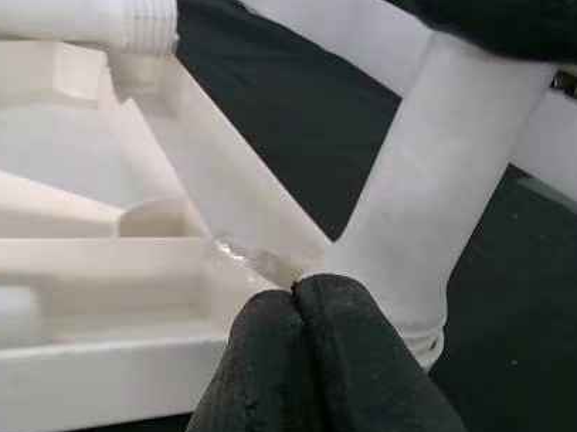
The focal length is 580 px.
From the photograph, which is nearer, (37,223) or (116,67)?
(37,223)

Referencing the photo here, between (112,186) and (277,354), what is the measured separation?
23.5 centimetres

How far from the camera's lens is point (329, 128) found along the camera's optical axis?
0.488 metres

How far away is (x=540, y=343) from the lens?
11.91 inches

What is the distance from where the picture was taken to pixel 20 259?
0.626 ft

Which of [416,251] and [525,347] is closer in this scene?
[416,251]

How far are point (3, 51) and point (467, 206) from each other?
0.275 metres

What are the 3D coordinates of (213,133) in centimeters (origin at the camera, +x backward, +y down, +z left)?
(-34.7, -4.9, 4.5)

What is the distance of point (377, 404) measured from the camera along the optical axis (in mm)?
63

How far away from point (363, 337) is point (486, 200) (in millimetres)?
131

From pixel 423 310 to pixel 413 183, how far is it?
0.050 m

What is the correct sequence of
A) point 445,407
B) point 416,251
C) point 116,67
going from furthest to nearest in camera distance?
point 116,67 > point 416,251 > point 445,407

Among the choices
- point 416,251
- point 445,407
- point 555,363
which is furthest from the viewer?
point 555,363

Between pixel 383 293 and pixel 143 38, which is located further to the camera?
pixel 143 38

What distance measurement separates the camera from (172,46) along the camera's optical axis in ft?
1.278

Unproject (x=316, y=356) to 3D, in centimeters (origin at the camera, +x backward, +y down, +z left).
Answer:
(-7.3, 1.8, -0.4)

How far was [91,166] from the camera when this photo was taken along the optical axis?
300 mm

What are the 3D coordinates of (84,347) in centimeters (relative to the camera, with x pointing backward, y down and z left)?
(-16.3, 3.8, 5.9)

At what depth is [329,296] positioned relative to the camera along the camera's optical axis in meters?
0.084

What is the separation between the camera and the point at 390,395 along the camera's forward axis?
0.064m

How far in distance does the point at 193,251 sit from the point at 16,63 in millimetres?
199

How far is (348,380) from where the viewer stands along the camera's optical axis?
0.066 m

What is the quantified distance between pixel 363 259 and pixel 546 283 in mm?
220
